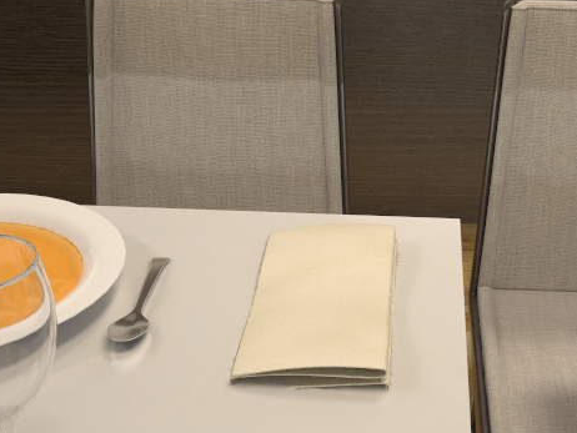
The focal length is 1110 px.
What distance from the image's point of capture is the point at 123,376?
3.35 ft

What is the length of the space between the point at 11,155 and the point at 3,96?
0.16 m

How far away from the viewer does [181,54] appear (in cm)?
163

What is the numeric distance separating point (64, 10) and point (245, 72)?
1248mm

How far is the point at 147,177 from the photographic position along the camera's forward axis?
1.71 m

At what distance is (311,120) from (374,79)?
1113 millimetres

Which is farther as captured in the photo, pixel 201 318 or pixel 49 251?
pixel 49 251

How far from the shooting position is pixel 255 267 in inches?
46.7

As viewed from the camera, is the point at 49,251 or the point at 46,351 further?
the point at 49,251

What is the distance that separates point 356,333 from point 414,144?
5.95ft

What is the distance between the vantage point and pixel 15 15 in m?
2.77

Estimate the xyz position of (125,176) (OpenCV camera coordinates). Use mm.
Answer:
(-244, -61, 1717)

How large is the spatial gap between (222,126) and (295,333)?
2.19 ft

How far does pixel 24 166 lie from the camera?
2954mm

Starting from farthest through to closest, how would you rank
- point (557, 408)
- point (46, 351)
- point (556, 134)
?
point (556, 134) → point (557, 408) → point (46, 351)

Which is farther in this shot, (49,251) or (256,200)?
(256,200)

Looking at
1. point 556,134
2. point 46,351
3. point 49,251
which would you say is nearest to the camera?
point 46,351

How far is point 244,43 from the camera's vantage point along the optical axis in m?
1.61

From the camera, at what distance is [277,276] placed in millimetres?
1153

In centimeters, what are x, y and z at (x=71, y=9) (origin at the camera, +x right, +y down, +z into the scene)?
(-52, -50, 274)

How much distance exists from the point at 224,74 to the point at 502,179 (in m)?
0.44

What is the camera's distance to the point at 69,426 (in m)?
0.96

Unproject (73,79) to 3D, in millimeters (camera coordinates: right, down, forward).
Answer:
(-529, -341, 2826)
